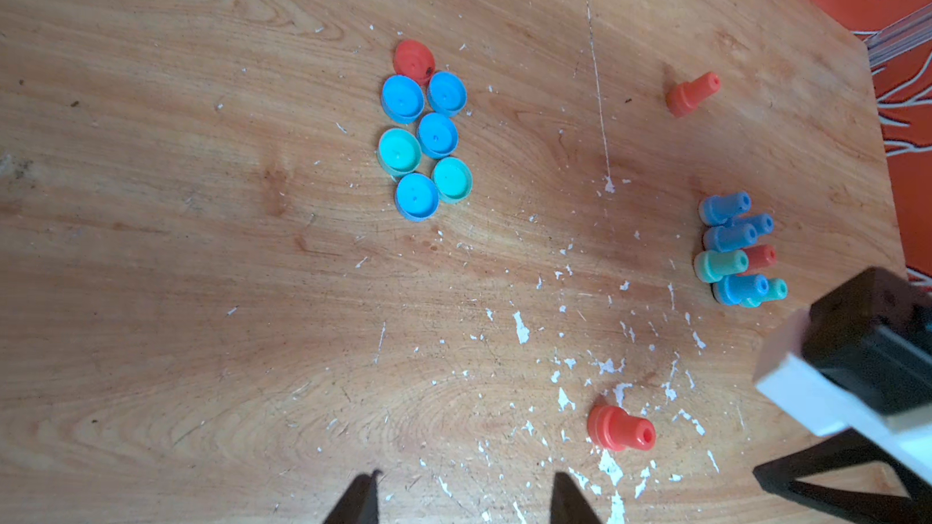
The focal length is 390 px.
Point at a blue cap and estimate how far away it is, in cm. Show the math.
Location: (416, 192)
Endpoints: (397, 208), (436, 186)
Size in pixels = √((436 − 397)² + (208 − 186)²) = 45 px
Physical size ≈ 2.8 cm
Depth = focal length × physical size ÷ size in pixels = 390 × 2.8 ÷ 45 = 24.3 cm
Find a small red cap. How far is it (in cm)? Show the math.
Location: (413, 61)
Endpoints: (395, 51), (434, 71)
Size in pixels = √((434 − 395)² + (71 − 51)²) = 44 px
Physical size ≈ 2.7 cm
Depth = focal length × physical size ÷ size in pixels = 390 × 2.7 ÷ 44 = 23.9 cm
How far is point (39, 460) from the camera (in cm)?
15.4
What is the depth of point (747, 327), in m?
0.359
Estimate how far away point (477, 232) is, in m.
0.255
